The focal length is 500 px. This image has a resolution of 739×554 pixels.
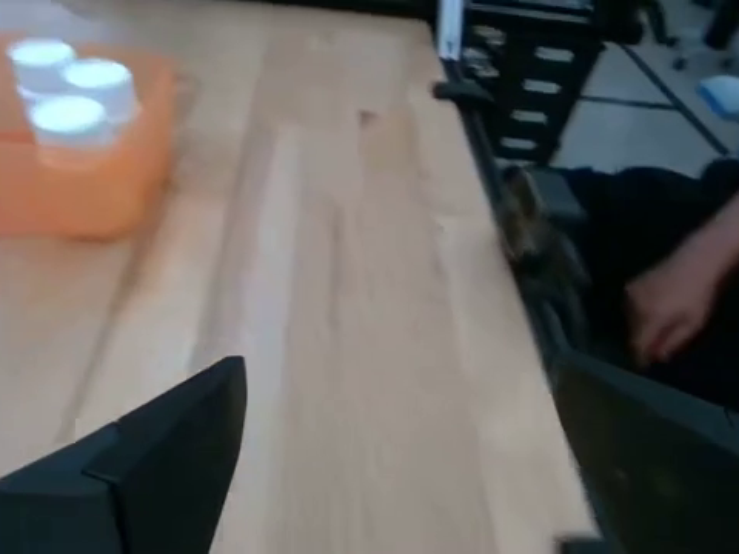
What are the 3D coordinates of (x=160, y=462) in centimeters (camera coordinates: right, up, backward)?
(-2.9, -2.6, -6.8)

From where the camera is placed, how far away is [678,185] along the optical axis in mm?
670

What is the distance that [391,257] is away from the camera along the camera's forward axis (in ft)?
1.015

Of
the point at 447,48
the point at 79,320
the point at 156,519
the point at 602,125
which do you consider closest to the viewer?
the point at 156,519

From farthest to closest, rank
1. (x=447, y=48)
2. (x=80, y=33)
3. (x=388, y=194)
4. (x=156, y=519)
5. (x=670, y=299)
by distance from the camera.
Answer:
(x=670, y=299) > (x=447, y=48) > (x=80, y=33) > (x=388, y=194) > (x=156, y=519)

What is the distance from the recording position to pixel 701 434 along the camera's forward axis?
68mm

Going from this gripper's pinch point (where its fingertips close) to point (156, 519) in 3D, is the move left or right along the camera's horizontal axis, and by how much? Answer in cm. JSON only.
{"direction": "left", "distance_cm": 3.5}

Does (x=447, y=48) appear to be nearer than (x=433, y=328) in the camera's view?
No

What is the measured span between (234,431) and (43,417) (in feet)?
0.543

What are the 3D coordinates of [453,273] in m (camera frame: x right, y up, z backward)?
(0.051, 0.002, -0.307)

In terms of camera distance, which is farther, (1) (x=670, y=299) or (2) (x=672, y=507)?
(1) (x=670, y=299)

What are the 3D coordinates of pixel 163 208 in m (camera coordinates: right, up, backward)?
(-0.132, 0.044, -0.313)

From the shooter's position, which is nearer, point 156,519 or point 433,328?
point 156,519

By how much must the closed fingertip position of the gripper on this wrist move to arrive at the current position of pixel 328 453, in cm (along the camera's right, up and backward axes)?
(-2.4, -5.8, -10.9)

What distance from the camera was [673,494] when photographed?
7.4 cm

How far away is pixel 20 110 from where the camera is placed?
329 millimetres

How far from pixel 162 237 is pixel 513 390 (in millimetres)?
217

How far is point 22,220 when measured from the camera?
0.272m

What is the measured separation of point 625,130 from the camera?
2169 mm

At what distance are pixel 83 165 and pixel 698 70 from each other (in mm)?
3326

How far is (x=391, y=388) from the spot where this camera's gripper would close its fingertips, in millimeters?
140

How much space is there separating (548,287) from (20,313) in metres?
0.288

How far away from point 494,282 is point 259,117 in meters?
0.235

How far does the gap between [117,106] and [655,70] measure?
306.8 centimetres

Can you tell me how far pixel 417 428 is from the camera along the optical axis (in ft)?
0.764

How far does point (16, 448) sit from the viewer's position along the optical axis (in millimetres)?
200

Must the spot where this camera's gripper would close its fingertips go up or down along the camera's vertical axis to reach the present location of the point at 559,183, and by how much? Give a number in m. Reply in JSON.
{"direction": "up", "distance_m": 0.074}
